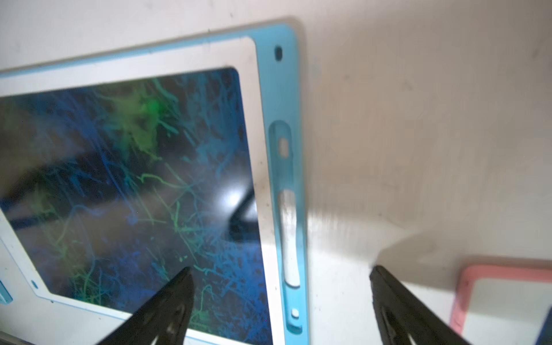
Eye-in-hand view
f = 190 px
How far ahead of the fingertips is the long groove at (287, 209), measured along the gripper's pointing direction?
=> 1.6 cm
